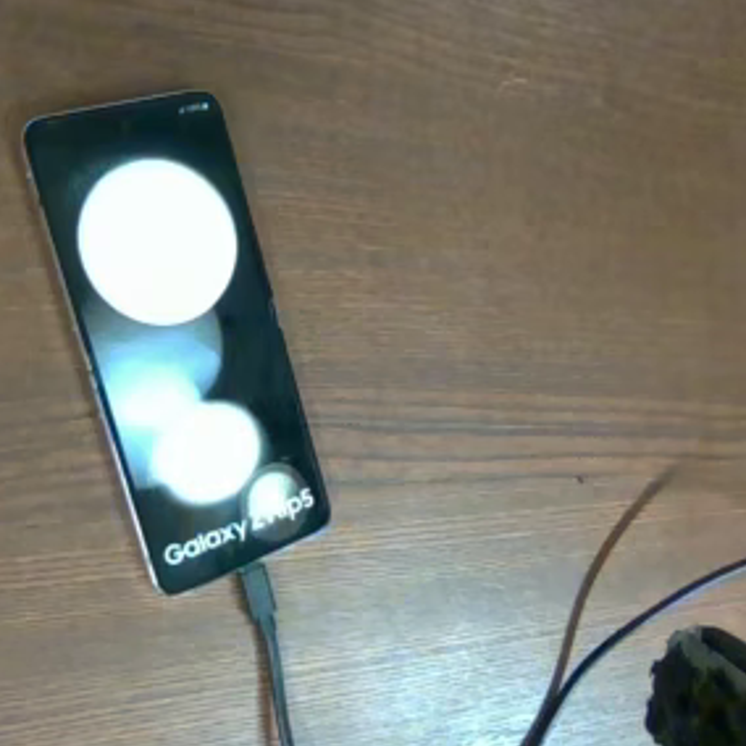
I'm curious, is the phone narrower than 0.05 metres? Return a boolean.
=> false
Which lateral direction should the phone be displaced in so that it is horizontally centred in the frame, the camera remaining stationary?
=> right
